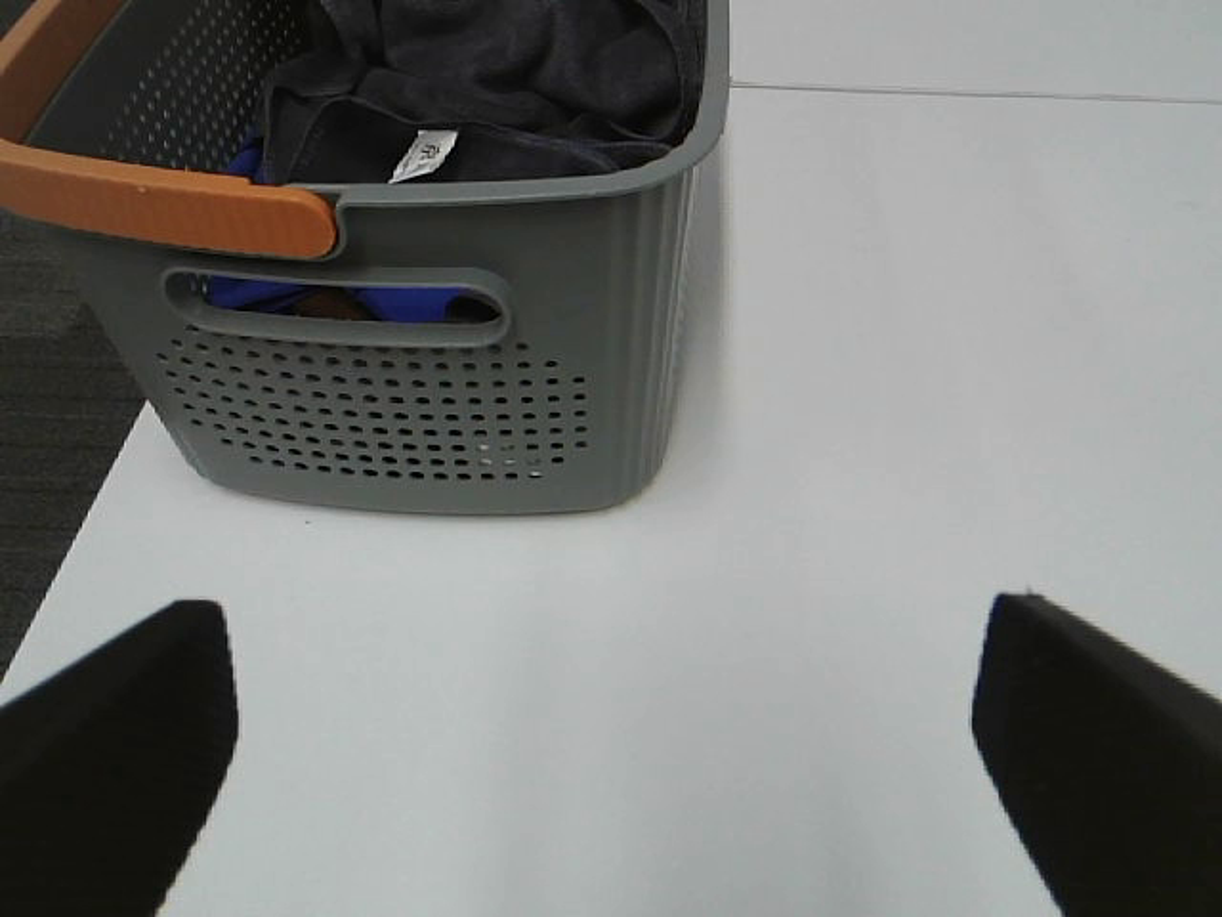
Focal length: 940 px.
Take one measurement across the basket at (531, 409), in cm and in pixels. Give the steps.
True size ≈ 21.9 cm
Opposite edges: (67, 256), (684, 256)
Size in pixels = 684 − 67 = 617 px
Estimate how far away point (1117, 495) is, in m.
0.449
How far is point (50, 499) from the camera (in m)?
1.287
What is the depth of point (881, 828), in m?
0.351
